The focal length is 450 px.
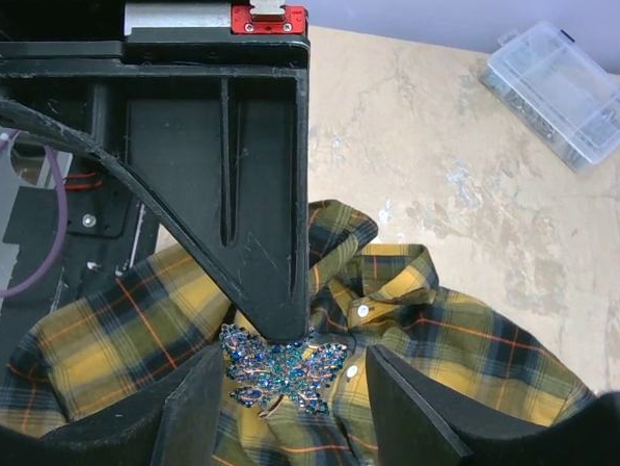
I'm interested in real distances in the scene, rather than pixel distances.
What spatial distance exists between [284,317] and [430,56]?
2.053 ft

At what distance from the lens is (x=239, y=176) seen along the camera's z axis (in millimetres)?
137

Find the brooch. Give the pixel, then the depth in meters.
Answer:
(286, 371), 0.144 meters

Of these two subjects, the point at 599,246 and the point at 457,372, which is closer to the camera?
the point at 457,372

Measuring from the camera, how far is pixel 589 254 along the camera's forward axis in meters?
0.577

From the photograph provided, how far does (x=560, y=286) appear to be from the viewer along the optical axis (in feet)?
1.810

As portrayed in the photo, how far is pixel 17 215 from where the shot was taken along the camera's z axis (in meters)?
0.469

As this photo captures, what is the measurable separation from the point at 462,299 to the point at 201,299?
27.9 cm

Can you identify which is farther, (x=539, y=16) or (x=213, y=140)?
(x=539, y=16)

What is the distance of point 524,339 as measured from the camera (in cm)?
46.0

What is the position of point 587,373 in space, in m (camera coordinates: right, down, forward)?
(0.317, 0.161, 0.515)

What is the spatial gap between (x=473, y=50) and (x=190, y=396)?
2.476ft

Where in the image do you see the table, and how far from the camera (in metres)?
(497, 203), 0.583 metres

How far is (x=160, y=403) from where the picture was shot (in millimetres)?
86

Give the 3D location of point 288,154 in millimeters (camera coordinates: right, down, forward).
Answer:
(-7, -24, 137)

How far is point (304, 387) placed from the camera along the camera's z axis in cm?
14.5

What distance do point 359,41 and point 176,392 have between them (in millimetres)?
646

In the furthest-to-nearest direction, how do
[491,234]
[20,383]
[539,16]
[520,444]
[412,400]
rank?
[539,16] → [491,234] → [20,383] → [412,400] → [520,444]

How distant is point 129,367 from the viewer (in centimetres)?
41.2
